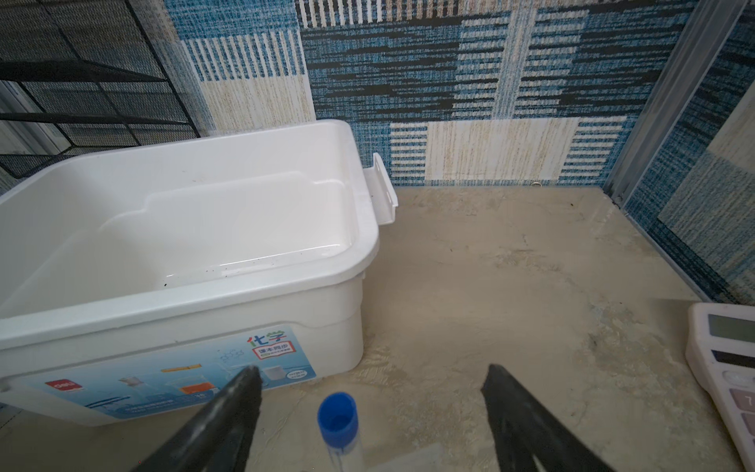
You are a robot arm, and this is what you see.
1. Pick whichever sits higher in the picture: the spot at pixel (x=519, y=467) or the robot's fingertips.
The robot's fingertips are higher in the picture.
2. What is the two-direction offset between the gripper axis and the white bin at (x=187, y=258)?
The gripper should go 0.261 meters left and 0.113 meters down.
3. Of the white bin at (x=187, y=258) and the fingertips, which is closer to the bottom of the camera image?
The fingertips are closer to the bottom edge than the white bin at (x=187, y=258).
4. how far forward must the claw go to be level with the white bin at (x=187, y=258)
The white bin is 0.264 meters ahead.
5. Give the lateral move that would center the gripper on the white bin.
Estimate: 0.261 meters left.
